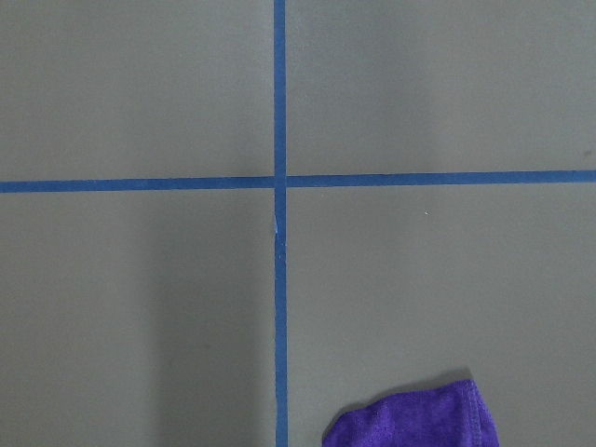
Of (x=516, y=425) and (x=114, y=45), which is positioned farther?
(x=114, y=45)

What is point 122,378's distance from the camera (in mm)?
368

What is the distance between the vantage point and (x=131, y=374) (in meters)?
0.367

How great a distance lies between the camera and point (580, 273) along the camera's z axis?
0.358 meters

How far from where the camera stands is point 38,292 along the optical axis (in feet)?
1.225

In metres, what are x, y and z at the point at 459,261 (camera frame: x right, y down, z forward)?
(0.135, 0.033, 0.363)

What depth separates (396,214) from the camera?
36.6cm

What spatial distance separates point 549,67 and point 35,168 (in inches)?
17.92

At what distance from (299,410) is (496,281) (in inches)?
7.78

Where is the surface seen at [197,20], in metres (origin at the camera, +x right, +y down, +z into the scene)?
(-0.089, -0.178, 0.380)

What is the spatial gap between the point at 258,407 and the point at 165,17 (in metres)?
0.349

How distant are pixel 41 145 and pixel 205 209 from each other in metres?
0.157

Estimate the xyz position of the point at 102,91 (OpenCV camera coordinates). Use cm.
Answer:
(-17.3, -11.5, 38.0)

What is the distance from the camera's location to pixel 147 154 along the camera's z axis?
1.234 feet

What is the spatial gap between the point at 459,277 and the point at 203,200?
0.746 ft

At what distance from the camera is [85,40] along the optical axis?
1.257ft

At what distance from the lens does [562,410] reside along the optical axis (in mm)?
354

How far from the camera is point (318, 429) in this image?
361mm

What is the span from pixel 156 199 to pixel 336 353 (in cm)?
20.3

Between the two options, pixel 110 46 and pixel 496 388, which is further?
pixel 110 46
